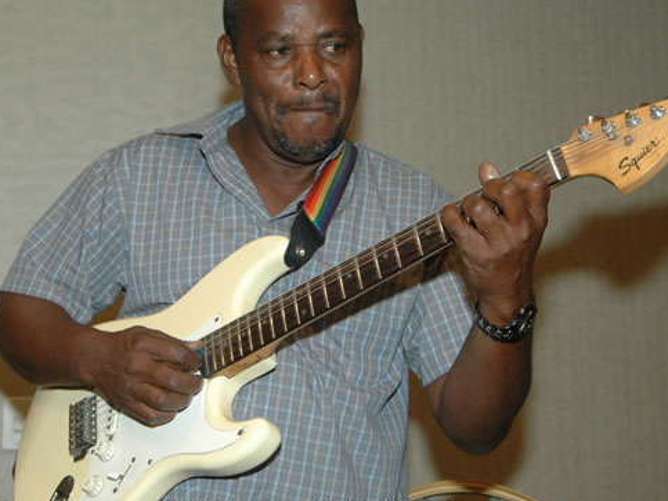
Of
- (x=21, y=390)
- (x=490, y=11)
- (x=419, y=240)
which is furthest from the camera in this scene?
(x=490, y=11)

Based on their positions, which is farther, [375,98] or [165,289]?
[375,98]

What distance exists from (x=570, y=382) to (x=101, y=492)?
1.67 meters

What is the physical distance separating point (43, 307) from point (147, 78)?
1012 mm

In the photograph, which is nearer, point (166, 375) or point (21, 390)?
point (166, 375)

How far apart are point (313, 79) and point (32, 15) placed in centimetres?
116

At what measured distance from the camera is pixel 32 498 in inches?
55.3

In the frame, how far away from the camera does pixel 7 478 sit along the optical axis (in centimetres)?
213

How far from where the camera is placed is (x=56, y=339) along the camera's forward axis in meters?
1.41

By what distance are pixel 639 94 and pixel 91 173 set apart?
187 cm

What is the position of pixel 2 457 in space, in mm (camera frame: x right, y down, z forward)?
(-885, 551, 2131)

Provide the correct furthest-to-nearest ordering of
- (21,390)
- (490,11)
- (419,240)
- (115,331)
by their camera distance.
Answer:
(490,11) > (21,390) > (115,331) > (419,240)

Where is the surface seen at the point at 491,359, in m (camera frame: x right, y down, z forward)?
(0.25, 0.17, 1.29)

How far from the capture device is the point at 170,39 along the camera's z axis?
90.1 inches

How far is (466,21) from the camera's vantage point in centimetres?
252

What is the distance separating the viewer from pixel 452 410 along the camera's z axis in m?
1.42

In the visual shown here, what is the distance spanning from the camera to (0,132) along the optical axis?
2.17m

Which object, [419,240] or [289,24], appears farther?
[289,24]

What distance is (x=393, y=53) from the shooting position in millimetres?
2466

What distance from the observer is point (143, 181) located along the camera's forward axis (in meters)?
1.53

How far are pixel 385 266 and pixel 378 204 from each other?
12.6 inches

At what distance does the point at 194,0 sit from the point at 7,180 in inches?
28.8

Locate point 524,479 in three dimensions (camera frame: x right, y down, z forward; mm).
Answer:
(586, 703, 2497)
